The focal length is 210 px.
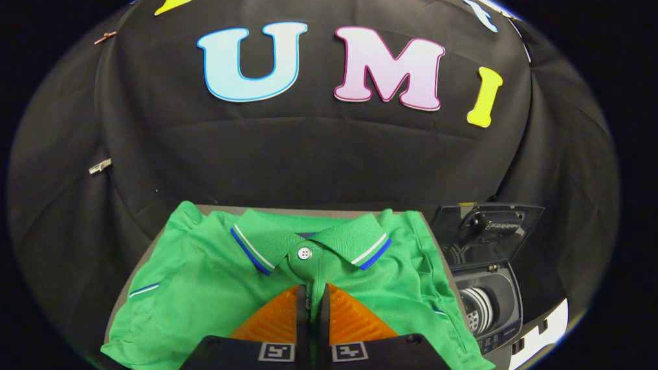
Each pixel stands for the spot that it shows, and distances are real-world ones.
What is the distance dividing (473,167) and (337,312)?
980 mm

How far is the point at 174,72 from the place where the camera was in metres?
0.461

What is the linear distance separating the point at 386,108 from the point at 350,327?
70.0 centimetres

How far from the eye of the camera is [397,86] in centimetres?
59.9

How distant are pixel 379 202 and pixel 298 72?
2.100 ft

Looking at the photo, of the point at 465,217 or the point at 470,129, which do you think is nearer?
the point at 465,217

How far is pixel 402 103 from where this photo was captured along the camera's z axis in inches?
25.10

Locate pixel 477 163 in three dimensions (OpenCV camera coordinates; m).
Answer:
(0.684, -0.128, 0.798)

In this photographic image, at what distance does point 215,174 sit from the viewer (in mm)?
729

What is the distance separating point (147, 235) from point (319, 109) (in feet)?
3.616

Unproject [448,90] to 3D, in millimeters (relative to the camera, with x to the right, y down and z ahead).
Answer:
(431, -402, 605)

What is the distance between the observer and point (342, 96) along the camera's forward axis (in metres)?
0.613

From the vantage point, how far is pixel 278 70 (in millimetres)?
541

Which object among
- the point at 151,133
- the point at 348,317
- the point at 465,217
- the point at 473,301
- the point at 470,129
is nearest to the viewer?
the point at 348,317

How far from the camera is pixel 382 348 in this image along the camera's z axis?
5.8 centimetres

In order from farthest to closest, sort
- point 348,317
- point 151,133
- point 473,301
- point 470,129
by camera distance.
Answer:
1. point 470,129
2. point 151,133
3. point 473,301
4. point 348,317

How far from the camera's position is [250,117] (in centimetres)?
62.2

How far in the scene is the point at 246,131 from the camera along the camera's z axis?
649 mm

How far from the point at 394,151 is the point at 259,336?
0.758 meters

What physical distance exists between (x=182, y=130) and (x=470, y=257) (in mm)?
1028

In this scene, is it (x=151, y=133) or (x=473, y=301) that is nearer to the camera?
(x=473, y=301)

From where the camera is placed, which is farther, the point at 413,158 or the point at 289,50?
the point at 413,158

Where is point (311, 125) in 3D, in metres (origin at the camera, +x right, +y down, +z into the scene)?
(-0.054, -0.222, 0.664)
